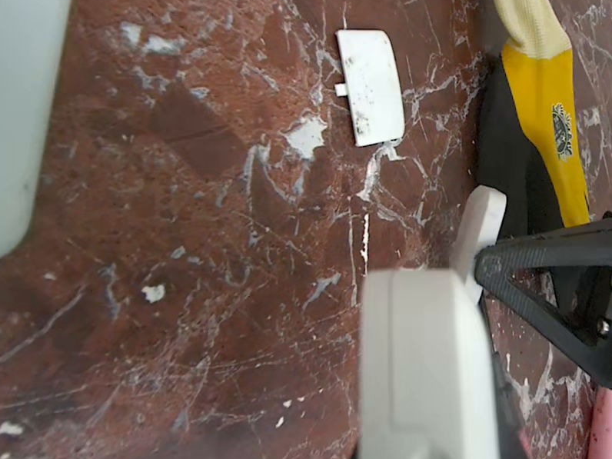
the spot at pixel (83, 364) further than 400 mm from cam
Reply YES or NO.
NO.
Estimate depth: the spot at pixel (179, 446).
Looks like 18.0 cm.
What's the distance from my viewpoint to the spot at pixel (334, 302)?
About 22.2 cm from the camera.
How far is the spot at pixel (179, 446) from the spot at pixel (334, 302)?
7.1 cm
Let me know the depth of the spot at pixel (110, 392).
16.8 cm from the camera.
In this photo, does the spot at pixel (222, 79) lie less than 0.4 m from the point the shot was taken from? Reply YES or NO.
YES.
